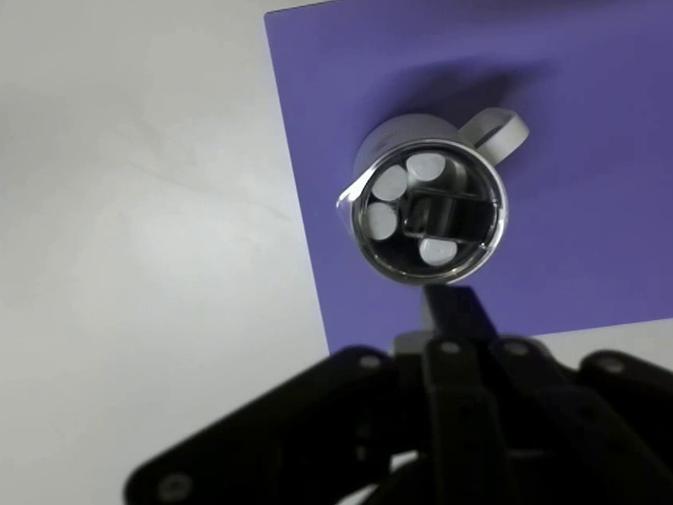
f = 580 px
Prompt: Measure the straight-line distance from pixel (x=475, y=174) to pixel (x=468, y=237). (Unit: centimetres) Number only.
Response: 3.6

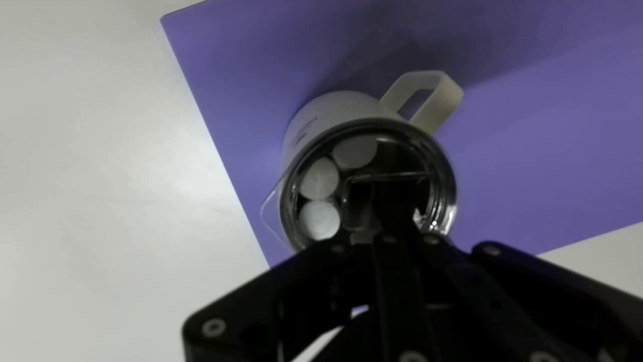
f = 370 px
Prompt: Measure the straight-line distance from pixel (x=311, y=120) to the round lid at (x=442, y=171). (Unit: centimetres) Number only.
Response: 7.1

